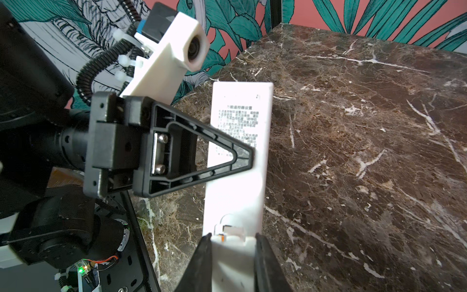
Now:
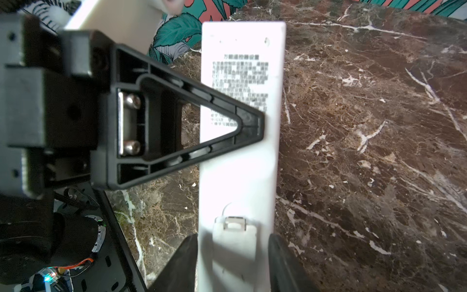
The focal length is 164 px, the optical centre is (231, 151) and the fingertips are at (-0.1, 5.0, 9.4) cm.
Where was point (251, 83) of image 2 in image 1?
[245, 126]
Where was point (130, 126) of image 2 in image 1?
[160, 154]
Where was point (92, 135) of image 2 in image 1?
[136, 160]
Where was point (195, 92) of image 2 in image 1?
[205, 131]
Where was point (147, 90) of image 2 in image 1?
[172, 130]
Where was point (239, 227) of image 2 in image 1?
[238, 239]
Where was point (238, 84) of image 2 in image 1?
[236, 126]
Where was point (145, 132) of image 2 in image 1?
[169, 159]
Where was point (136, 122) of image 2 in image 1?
[164, 151]
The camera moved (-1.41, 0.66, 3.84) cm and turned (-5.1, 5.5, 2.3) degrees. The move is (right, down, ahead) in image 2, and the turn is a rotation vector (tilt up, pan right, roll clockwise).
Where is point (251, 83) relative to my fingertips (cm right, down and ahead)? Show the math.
In image 1: (245, 126)
Lens distortion: small
Corrected for the turn = (245, 126) rotated by (5.1, -5.5, -2.3) degrees = (228, 111)
Disparity in y = 111 - 83 = 28 px
Pixels from centre = 111 - 151 = -40 px
Depth = (focal length * move down - pixels from centre * move ahead) / disparity = (164 * 0.66 - (-40) * 3.84) / 28 = (108.24 - (-153.6)) / 28 = 261.84 / 28 = 9.4 cm
Right of the camera: about 1.1 cm
Down from the camera: about -3.6 cm
From the fingertips = (right, down, depth) - fingertips = (1.1, -3.6, 9.4) - (-0.1, 5.0, 9.4) = (1.2, -8.6, 0.0) cm
Between the fingers? no
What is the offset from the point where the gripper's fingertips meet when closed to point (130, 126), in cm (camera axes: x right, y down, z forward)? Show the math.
In image 1: (160, 154)
Lens distortion: small, but non-square pixels can throw off triangulation
Depth: about 8.3 cm
Right of the camera = (x - centre x) * depth / focal length = (130 - 231) * 8.3 / 164 = -5.1 cm
Down from the camera = (y - centre y) * depth / focal length = (126 - 151) * 8.3 / 164 = -1.3 cm
From the fingertips = (right, down, depth) - fingertips = (-5.1, -1.3, 8.3) - (-0.1, 5.0, 9.4) = (-5.0, -6.3, -1.1) cm
Between the fingers? no
